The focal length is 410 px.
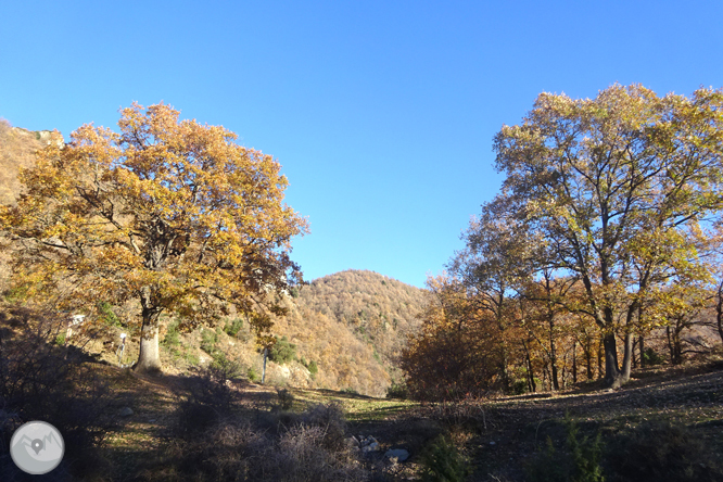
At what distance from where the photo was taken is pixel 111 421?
6.67 m

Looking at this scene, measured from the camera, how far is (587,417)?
26.2 ft

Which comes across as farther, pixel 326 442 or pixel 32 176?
pixel 32 176

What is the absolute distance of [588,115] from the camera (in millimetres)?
13578

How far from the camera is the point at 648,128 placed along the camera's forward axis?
1266 centimetres

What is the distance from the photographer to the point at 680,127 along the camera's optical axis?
12.3m

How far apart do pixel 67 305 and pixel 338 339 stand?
56.6 m

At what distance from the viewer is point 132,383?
1260cm

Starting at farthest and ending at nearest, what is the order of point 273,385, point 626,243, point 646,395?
point 273,385 > point 626,243 > point 646,395

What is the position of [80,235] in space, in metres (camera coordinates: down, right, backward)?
(-0.20, -9.21, -13.30)

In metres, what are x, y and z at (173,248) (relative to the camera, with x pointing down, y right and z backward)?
(0.29, -7.76, -16.69)

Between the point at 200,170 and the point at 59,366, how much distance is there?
9.06 metres

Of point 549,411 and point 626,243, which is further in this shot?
point 626,243

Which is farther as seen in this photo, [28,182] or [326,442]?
[28,182]

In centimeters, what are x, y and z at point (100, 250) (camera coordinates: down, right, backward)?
(30, -849, -1318)

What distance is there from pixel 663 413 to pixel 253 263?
13941mm

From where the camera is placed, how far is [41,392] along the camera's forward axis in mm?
5770

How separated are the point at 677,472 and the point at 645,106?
12.1 metres

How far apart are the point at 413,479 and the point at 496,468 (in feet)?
4.62

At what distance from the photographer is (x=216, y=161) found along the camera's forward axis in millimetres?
15438

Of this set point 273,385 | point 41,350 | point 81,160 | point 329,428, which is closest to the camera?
point 41,350

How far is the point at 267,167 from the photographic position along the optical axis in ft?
54.0

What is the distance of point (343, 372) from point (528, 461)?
56192mm
